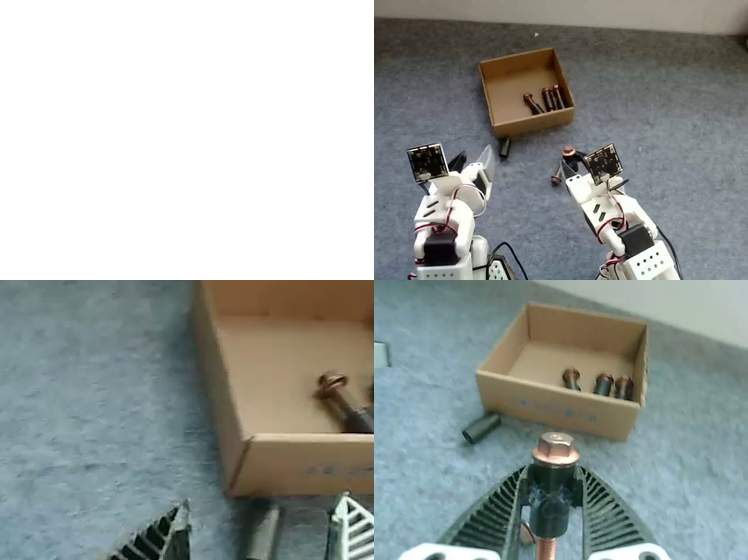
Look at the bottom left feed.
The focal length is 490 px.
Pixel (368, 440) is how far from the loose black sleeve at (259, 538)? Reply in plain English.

~2.7 in

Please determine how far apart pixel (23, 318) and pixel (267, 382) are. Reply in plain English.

About 6.2 in apart.

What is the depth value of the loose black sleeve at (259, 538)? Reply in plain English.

Close to 8.9 in.

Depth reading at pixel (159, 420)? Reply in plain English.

The camera is 11.1 in from pixel (159, 420).

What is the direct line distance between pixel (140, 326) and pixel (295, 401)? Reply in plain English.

4.5 in

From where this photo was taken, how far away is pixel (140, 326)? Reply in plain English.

13.0 in.

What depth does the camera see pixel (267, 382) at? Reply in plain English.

Around 11.9 in.

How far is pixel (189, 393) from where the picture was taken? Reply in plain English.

About 11.8 in from the camera.

